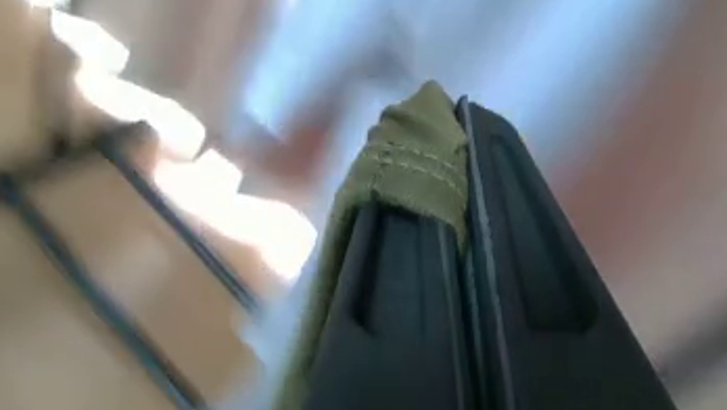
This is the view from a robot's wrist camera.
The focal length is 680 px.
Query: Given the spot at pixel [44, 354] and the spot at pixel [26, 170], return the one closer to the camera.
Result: spot at pixel [44, 354]
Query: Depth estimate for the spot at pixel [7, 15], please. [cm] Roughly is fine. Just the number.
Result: 112
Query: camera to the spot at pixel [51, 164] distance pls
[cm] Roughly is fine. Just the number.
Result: 99
